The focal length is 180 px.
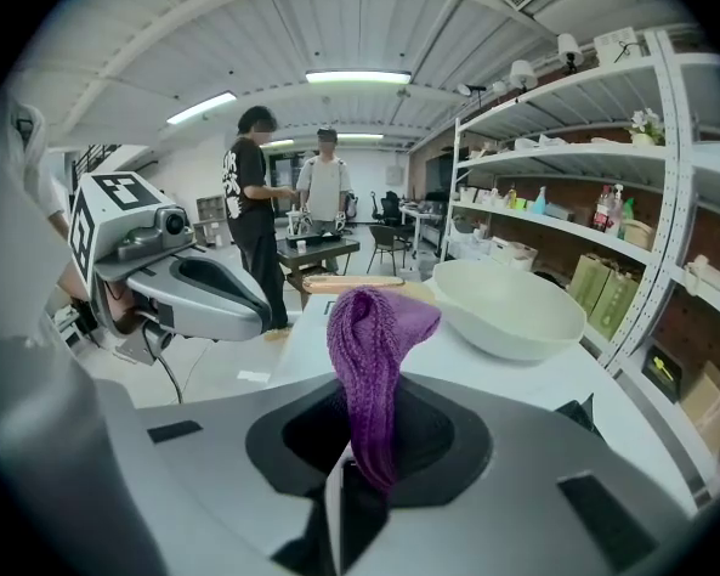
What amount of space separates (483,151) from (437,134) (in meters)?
2.702

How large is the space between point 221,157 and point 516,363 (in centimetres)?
614.3

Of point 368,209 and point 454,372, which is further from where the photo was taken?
point 368,209

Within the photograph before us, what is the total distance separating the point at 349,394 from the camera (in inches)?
3.26

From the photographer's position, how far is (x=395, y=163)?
15.892ft

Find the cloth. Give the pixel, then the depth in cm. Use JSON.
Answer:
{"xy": [368, 343], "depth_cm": 8.5}

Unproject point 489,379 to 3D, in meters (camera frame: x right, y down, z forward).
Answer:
(0.191, 0.139, 0.221)

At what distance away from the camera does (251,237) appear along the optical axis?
1094mm

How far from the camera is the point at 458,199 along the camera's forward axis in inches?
70.10

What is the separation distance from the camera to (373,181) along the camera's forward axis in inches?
200.50

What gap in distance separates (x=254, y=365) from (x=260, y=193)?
1.234 m

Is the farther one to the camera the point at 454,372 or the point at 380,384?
the point at 454,372

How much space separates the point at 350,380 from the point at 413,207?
4501 mm

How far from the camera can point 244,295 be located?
0.124 metres

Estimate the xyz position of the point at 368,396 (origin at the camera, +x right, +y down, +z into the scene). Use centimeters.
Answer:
(0.4, 5.2, 8.1)

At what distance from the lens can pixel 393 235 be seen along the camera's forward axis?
214.4 cm

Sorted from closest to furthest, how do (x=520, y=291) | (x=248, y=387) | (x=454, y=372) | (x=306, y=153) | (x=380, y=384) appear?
(x=380, y=384) < (x=454, y=372) < (x=520, y=291) < (x=248, y=387) < (x=306, y=153)

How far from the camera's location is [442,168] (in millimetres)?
2265
